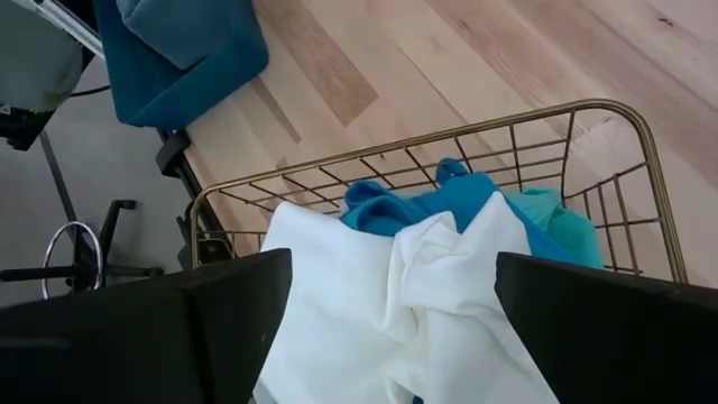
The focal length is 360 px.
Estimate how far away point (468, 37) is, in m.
0.320
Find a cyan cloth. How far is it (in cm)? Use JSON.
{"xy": [379, 213], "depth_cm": 21.9}
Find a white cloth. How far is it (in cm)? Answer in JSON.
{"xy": [395, 332], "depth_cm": 18.4}
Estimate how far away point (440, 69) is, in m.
0.329
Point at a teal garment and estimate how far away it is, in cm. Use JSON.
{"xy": [567, 226], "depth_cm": 24.1}
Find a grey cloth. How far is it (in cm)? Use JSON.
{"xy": [53, 60], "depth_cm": 56.9}
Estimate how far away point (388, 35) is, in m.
0.354
